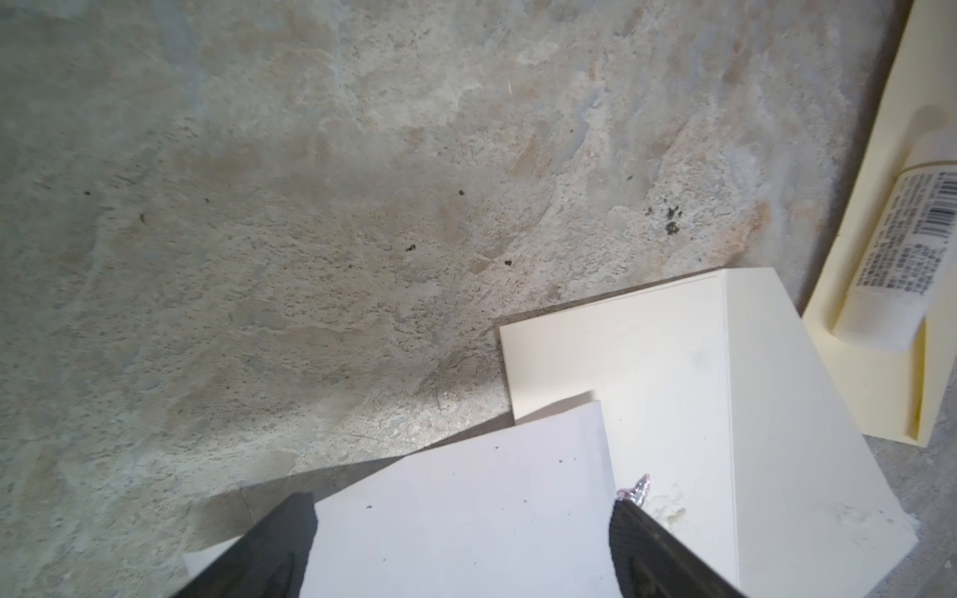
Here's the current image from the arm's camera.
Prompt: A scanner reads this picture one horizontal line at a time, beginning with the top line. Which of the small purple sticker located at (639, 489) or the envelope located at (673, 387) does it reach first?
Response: the envelope

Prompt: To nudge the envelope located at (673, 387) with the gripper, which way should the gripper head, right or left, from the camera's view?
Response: right

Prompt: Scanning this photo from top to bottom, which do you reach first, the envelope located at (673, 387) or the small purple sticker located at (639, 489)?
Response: the envelope

